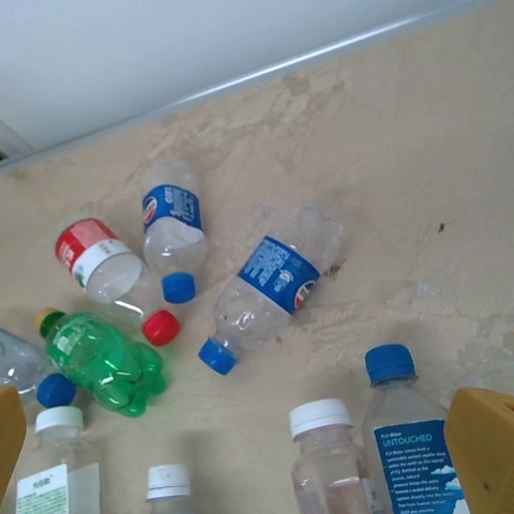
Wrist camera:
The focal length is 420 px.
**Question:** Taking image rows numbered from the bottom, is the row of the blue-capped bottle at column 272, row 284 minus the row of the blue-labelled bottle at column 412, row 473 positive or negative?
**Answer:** positive

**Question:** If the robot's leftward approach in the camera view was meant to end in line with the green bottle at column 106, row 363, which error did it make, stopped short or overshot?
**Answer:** stopped short

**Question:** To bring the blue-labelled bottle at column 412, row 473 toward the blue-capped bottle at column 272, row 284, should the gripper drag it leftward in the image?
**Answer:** yes

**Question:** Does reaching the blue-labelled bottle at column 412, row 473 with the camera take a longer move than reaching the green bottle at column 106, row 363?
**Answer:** no

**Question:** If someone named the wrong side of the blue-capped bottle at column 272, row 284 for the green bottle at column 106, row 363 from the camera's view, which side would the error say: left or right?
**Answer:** right

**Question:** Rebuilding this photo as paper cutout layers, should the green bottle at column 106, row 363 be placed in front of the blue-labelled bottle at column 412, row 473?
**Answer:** no

